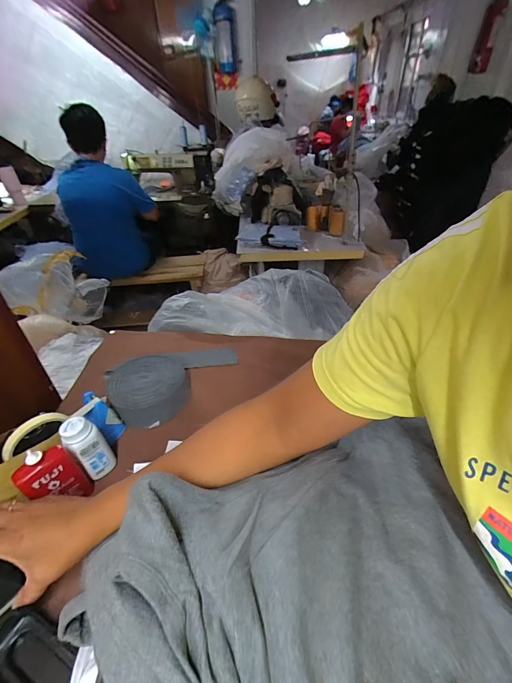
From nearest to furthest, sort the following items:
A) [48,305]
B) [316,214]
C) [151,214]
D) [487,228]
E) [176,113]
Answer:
[487,228], [48,305], [316,214], [151,214], [176,113]

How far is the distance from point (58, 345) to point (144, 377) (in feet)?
2.14

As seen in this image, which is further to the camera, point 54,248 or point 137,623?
point 54,248

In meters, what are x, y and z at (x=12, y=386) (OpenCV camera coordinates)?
(-0.386, 0.072, 0.506)

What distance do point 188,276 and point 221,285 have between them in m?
0.20

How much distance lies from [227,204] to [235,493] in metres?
1.72

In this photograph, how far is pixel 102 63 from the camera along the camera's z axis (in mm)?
2062

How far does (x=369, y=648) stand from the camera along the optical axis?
0.775 ft

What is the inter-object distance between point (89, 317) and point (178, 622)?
5.003 ft

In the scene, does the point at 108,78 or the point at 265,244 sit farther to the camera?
the point at 108,78

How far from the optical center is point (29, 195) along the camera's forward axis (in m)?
2.11

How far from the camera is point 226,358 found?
25.81 inches

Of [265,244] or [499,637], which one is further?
[265,244]

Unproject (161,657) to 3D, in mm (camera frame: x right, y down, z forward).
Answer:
(-60, 202, 204)

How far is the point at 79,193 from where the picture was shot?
4.870 ft

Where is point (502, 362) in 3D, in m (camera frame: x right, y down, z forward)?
(0.150, 0.013, 0.195)

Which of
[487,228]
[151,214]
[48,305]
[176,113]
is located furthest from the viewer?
[176,113]

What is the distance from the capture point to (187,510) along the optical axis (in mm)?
302

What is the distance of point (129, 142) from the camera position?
6.837ft

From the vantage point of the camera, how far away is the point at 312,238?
1.45 metres

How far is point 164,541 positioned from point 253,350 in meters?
0.45

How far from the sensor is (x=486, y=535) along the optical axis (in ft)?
0.73

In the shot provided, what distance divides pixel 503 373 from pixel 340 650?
0.22 metres
